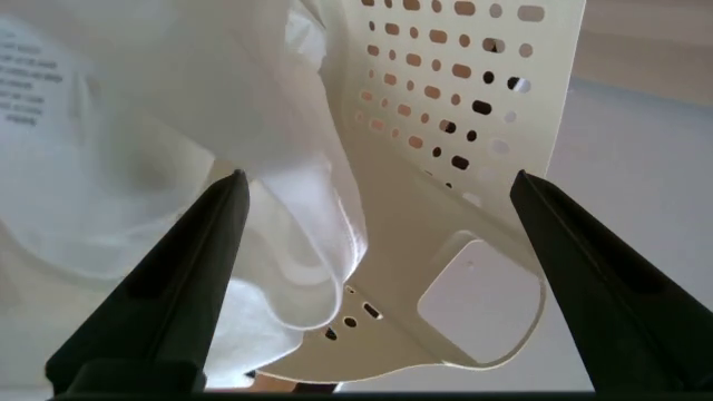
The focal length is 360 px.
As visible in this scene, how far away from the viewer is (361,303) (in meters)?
0.345

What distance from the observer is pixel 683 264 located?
564 millimetres

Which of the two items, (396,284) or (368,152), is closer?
(396,284)

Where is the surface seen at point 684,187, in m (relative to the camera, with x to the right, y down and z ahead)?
(0.533, -0.028, 0.586)

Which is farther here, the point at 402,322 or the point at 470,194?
the point at 470,194

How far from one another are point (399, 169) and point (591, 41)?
0.489 meters

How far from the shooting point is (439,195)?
44.2 cm

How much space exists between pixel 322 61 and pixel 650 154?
1.894ft

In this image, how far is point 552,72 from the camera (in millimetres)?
359

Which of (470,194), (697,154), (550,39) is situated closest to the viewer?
(550,39)

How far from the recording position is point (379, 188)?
45.1 centimetres

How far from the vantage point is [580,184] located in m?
0.675

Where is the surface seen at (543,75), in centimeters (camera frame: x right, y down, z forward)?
(18.9, -13.1, 36.5)

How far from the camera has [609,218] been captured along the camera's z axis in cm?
63.4

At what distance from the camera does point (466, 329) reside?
2.404ft

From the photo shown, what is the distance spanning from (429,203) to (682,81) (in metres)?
0.524

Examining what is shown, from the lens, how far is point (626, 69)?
65.4cm

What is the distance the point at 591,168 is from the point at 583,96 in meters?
0.152

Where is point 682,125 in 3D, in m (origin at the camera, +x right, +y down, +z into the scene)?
(0.548, -0.134, 0.606)

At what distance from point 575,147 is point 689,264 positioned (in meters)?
0.261

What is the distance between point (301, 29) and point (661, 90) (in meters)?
0.633

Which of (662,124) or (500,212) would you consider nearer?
(500,212)

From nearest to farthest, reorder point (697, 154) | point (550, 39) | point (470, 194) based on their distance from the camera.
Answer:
point (550, 39) → point (470, 194) → point (697, 154)
